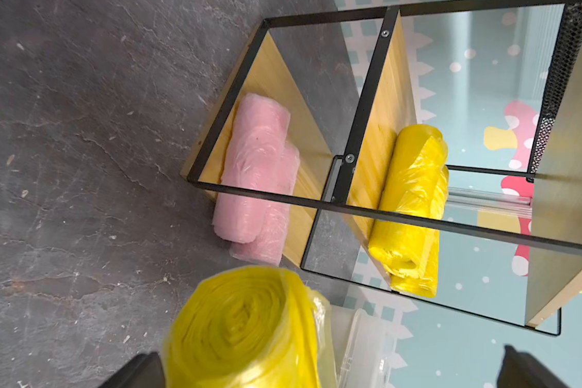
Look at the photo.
**In what sideways direction, relative to this photo, does the pale pink roll seen at (254, 149) have to be moved to line up with the gripper?**
right

**Is the yellow roll seen at (416, 188) within 50 cm of the gripper's fingertips in a straight line? Write 1 for yes and 0 for no.**
1

**In the direction the gripper is pointing, would moving 10 cm take the fingertips beyond the pale pink roll seen at (254, 149)? Write 1 for yes and 0 for no.**
0

